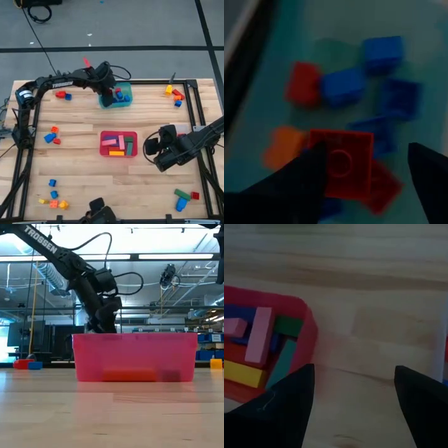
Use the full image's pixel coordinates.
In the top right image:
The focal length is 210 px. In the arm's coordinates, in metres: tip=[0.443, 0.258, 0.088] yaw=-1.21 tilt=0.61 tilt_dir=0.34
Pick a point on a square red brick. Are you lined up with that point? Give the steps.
Square red brick: pixel (340, 161)
Going straight down, the gripper lands at: (371, 152)
Offset right in the image ≈ -0.016 m
Offset up in the image ≈ -0.006 m
Image right, in the arm's axes = (cos(yaw), sin(yaw)) = (cos(-1.21), sin(-1.21)) = (0.353, -0.936)
Image up, in the arm's axes = (-sin(yaw), cos(yaw)) = (0.936, 0.353)
Move = offset right × image right + offset up × image up = -0.016 × (0.353, -0.936) + (-0.006) × (0.936, 0.353) = (-0.011, 0.013) m
Target = tip + move = (0.443, 0.258) + (-0.011, 0.013) = (0.432, 0.271) m
Length of the move = √((-0.011)² + 0.013²) = 0.017 m
Lined up (within 0.02 m)? 0.017 < 0.02, so yes
